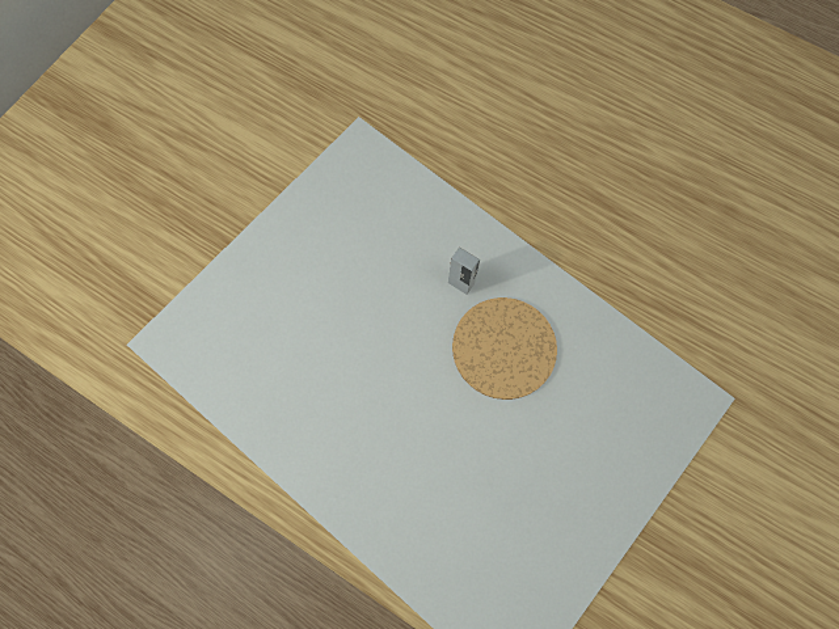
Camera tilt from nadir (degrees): 18°
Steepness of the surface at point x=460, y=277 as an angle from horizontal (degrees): 90°
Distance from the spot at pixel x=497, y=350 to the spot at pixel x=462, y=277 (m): 0.068 meters
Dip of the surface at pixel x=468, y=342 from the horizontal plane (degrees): 0°
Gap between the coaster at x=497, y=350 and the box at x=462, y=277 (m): 0.012 meters
